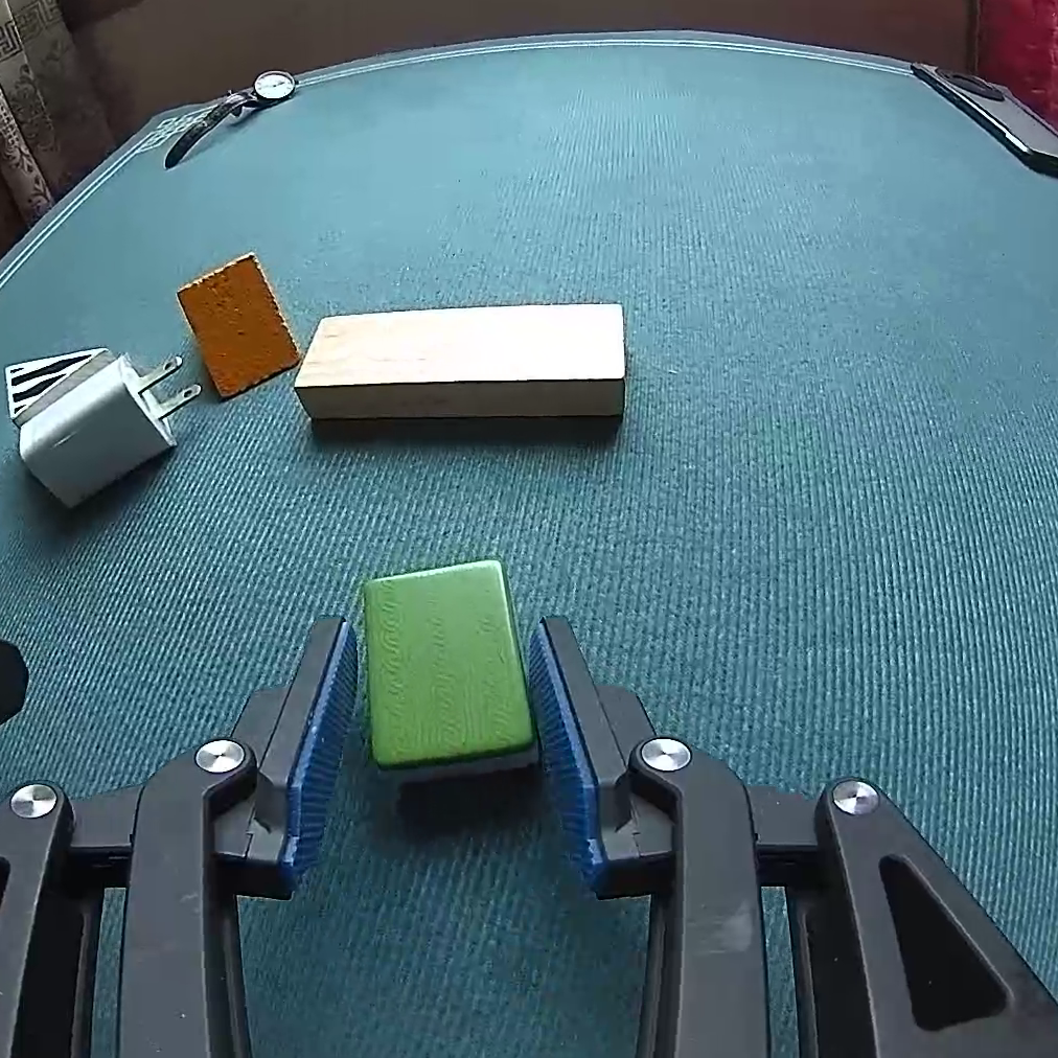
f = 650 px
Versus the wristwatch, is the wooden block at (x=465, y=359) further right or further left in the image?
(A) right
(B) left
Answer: A
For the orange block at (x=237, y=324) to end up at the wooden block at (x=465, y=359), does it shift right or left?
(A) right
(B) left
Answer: A
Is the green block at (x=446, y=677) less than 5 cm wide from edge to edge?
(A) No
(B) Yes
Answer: B
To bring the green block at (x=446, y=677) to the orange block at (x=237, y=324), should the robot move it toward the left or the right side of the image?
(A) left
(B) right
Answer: A
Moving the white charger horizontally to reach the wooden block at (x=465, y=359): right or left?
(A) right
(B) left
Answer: A
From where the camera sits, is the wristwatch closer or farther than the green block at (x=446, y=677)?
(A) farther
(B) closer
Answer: A
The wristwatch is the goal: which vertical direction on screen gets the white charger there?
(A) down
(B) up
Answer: B
